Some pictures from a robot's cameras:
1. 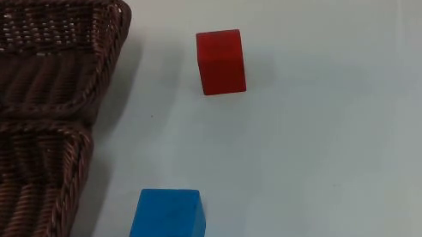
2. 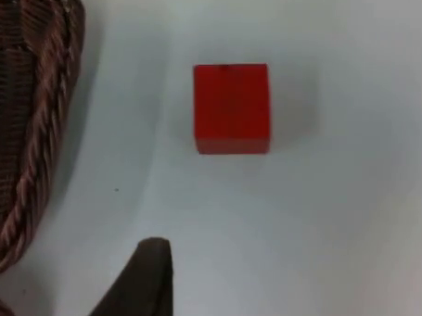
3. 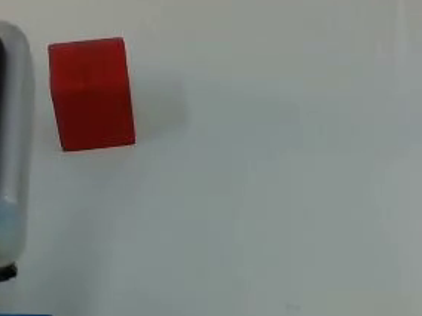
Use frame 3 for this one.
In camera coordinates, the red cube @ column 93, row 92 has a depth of 55.0 cm.
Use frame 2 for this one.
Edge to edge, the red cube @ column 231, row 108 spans 4.8 cm.
